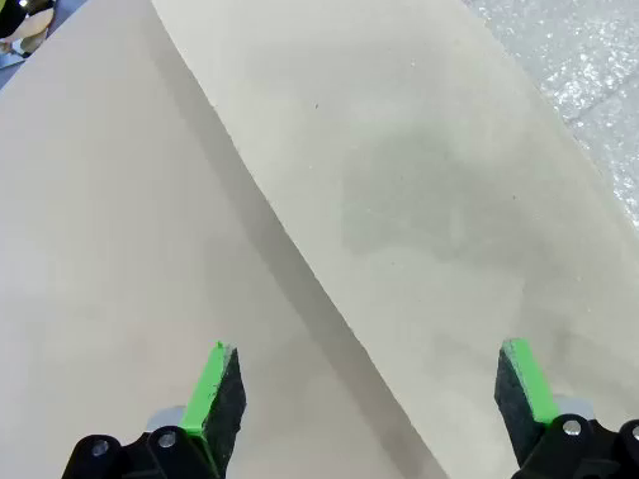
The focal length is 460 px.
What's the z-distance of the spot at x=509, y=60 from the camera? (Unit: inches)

5.2 inches

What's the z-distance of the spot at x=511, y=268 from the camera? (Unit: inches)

5.9 inches

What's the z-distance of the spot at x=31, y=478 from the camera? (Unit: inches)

11.1 inches

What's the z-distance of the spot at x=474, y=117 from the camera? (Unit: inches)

5.7 inches

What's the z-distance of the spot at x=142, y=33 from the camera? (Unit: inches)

11.1 inches

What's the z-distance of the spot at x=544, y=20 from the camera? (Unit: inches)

8.5 inches

